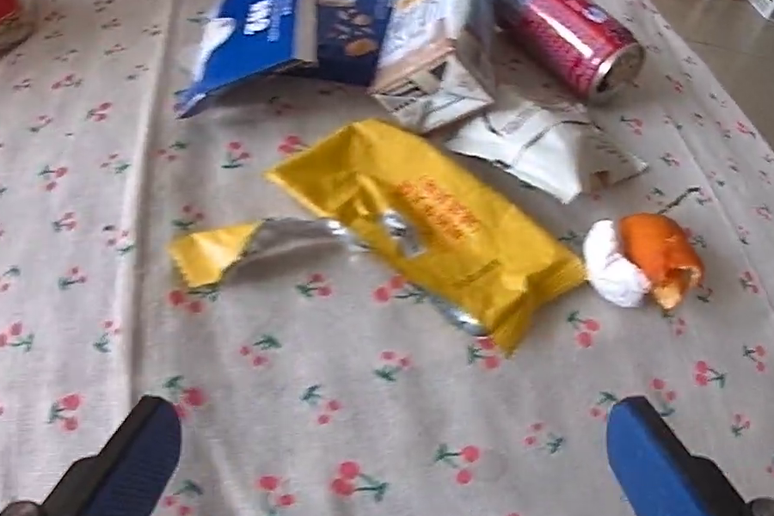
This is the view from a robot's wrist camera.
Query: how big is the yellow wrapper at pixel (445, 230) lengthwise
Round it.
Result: 0.11 meters
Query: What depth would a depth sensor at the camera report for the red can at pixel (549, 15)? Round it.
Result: 0.26 meters
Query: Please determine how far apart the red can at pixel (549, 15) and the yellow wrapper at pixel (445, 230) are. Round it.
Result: 0.15 meters
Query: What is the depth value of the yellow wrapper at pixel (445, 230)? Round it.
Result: 0.21 meters
